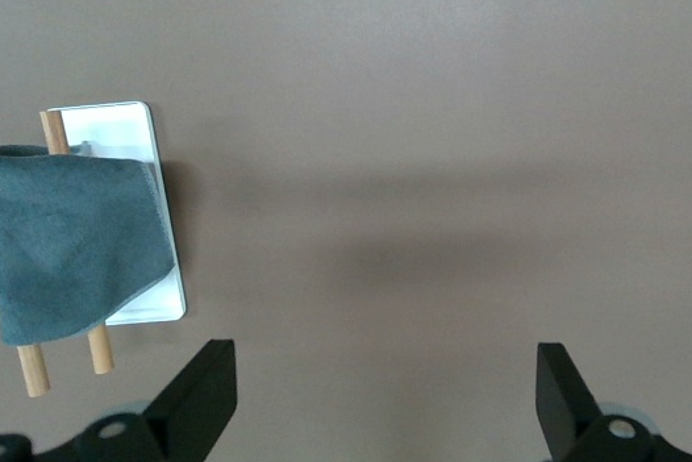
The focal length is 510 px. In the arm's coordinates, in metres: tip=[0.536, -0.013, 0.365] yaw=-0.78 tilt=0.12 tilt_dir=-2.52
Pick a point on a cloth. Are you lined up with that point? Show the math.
Cloth: at (82, 238)
Where the gripper would land: (418, 145)
Offset right in the image ≈ -0.288 m
Offset up in the image ≈ -0.057 m
Image right, in the arm's axes = (cos(yaw), sin(yaw)) = (cos(-0.78), sin(-0.78)) = (0.711, -0.703)
Image up, in the arm's axes = (-sin(yaw), cos(yaw)) = (0.703, 0.711)
Move = offset right * image right + offset up * image up = -0.288 * (0.711, -0.703) + (-0.057) * (0.703, 0.711) = (-0.245, 0.162) m
New position = tip + move = (0.536, -0.013) + (-0.245, 0.162) = (0.291, 0.149) m
Length of the move = sqrt((-0.245)^2 + 0.162^2) = 0.294 m
Lined up (within 0.02 m)? 0.294 >= 0.02, so no
